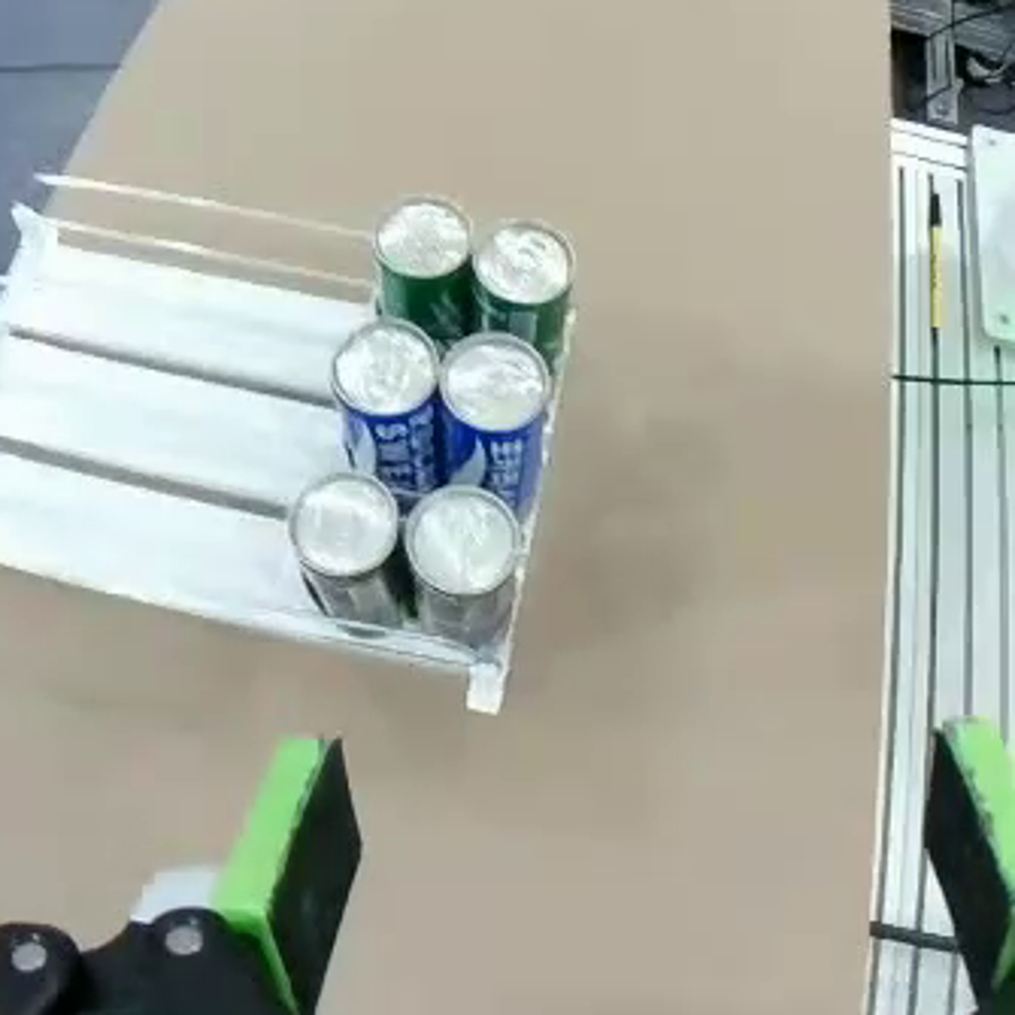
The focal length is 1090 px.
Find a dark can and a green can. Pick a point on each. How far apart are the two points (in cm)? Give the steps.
Dark can: pixel (522, 265), depth ~ 54.0 cm
Green can: pixel (419, 234), depth ~ 54.0 cm
Gap across the image ~ 5.5 cm
Depth gap = 54.0 - 54.0 = 0.0 cm
Straight-line distance = sqrt(gap across the image**2 + depth gap**2) = sqrt(5.5**2 + 0.0**2) = 5.5 cm
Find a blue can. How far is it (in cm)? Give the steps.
Location: (495, 386)
Opposite edges: (445, 417), (545, 429)
Size in the image = sqrt((545 - 445)**2 + (429 - 417)**2) = 101 px
Physical size ~ 4.8 cm
Depth = focal length * physical size / size in the image = 1090 * 4.8 / 101 = 51.8 cm
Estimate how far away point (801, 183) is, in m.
0.782
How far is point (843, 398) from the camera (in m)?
0.704
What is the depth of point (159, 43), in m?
0.758
